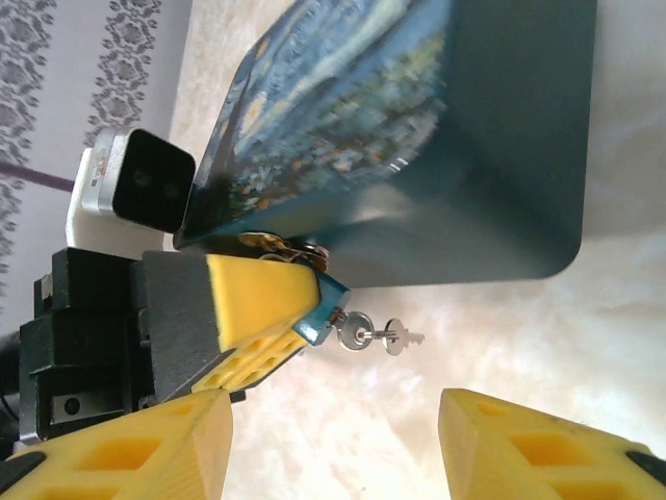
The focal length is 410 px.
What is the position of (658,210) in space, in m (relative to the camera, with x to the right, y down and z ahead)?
(0.109, -0.015, 0.136)

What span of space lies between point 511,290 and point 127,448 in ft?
0.498

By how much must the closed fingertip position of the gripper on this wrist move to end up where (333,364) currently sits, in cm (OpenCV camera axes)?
(0.0, 3.3, 16.2)

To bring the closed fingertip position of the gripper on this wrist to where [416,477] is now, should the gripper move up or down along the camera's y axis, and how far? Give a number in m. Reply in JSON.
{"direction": "down", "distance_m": 0.072}

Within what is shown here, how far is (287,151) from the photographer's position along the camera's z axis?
136 millimetres

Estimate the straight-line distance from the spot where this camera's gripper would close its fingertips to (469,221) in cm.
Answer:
5.7

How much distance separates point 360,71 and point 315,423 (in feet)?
0.709

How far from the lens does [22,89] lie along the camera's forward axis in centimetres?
56.4

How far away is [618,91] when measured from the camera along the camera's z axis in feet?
0.493

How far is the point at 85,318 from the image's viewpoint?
150 mm

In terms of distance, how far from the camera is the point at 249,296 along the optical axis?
144mm

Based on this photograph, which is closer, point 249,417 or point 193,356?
point 193,356

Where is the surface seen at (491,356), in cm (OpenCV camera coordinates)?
(6.8, 4.4, 17.5)

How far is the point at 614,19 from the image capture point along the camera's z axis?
0.508 ft

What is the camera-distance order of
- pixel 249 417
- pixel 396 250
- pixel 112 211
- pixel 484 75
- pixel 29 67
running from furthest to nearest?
1. pixel 29 67
2. pixel 249 417
3. pixel 112 211
4. pixel 396 250
5. pixel 484 75

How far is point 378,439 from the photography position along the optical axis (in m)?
0.218

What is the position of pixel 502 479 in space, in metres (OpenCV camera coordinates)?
(0.025, 0.034, 0.061)

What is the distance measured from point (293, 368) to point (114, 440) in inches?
8.71

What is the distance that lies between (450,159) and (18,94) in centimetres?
69.1

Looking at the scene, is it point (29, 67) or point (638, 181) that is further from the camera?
point (29, 67)

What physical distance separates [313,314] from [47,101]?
0.638 meters

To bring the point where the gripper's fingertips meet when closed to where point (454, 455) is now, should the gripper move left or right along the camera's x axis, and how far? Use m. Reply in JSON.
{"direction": "right", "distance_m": 0.024}

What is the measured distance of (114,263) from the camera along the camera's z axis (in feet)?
0.539

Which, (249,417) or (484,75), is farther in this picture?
(249,417)

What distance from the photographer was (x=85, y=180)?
0.179 metres

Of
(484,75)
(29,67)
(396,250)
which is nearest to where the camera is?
(484,75)

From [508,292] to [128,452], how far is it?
0.496 feet
